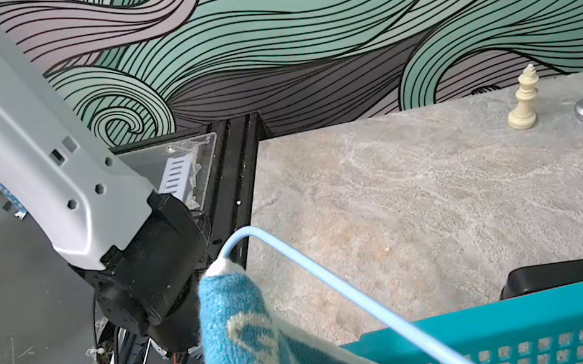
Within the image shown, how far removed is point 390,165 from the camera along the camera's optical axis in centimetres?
48.2

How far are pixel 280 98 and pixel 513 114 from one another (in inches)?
10.91

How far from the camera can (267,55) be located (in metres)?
0.546

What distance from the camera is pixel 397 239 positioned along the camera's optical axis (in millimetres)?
411

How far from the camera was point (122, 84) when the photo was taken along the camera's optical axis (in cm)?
56.6

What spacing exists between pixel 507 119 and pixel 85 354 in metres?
0.507

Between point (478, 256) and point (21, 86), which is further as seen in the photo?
point (478, 256)

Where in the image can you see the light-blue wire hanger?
[428,348]

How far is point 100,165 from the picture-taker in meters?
0.256

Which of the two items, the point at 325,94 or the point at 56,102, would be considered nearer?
the point at 56,102

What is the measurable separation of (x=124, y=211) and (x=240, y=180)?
25.6cm

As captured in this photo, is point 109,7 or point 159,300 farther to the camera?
point 109,7

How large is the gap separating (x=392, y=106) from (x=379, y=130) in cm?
9.0

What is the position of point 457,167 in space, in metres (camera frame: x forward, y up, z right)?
(0.458, 0.012, 0.173)

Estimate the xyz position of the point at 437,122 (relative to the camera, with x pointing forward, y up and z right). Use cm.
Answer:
(51.0, 6.2, 16.8)

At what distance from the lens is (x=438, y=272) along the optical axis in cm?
37.7

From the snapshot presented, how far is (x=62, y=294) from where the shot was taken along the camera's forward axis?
0.463 m

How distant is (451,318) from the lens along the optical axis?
0.781 feet
